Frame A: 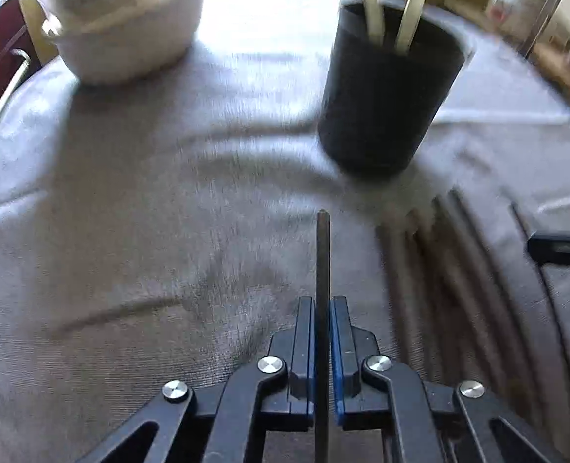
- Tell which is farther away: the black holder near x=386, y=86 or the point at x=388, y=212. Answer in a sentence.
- The point at x=388, y=212 is further away.
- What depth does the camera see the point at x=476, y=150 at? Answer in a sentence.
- The depth is 22.7 cm.
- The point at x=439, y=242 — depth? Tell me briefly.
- Around 18.1 cm.
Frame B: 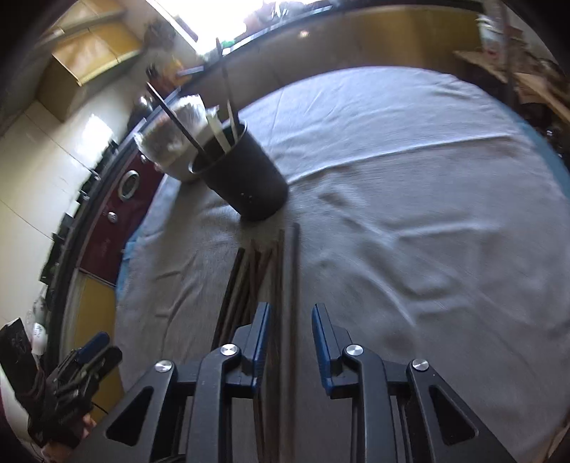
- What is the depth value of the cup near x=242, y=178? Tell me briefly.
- Maybe 21.5 cm.
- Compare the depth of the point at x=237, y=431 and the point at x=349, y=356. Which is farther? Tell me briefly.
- Probably the point at x=237, y=431.
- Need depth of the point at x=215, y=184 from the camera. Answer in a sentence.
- The point at x=215, y=184 sits about 21.6 cm away.
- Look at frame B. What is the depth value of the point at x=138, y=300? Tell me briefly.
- 34.7 cm, roughly.
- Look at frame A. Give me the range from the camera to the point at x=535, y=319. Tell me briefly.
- 15.6 cm or so.
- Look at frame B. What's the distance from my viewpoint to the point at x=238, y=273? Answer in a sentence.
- I'd say 25.2 cm.
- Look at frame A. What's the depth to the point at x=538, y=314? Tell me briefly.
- Around 15.8 cm.
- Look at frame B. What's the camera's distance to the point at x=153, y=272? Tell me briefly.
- Close to 35.5 cm.
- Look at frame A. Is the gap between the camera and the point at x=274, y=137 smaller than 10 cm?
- no
